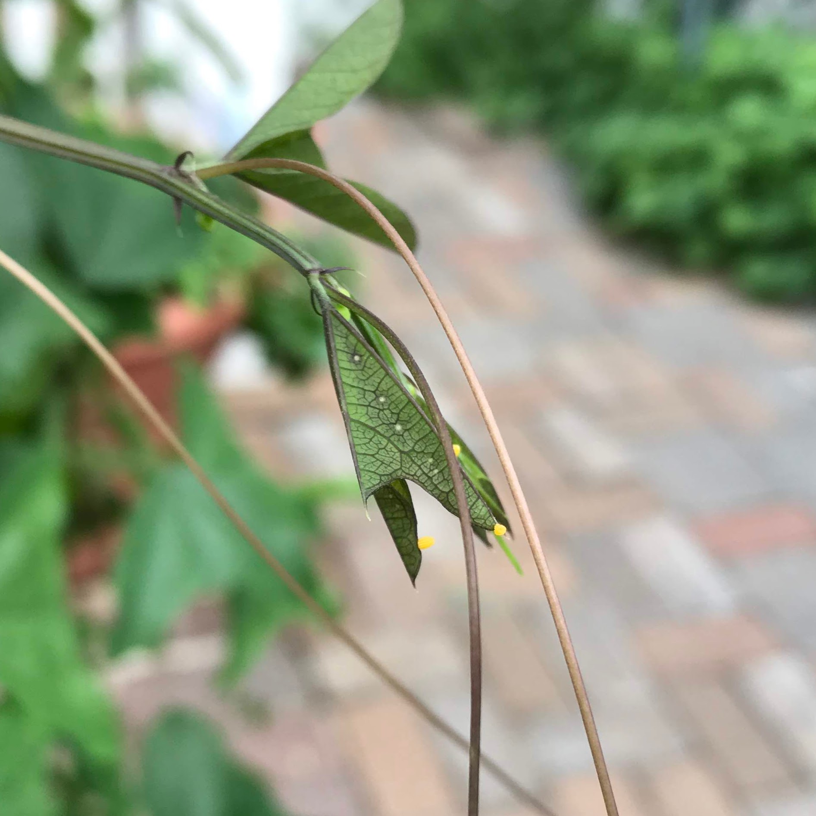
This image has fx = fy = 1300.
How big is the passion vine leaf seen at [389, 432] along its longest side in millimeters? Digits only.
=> 34
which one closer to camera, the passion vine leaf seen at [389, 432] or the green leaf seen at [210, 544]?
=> passion vine leaf
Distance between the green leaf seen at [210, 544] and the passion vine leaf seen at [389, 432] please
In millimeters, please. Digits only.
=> 216
